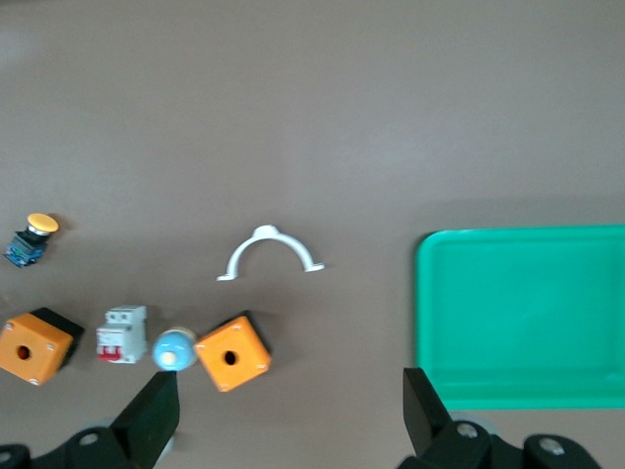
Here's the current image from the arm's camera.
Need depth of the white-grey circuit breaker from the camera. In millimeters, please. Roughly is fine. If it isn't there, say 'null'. 526 millimetres.
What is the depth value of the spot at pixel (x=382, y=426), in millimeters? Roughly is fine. 590 millimetres.
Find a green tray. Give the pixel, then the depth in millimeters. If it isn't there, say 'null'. (x=520, y=314), 558 millimetres
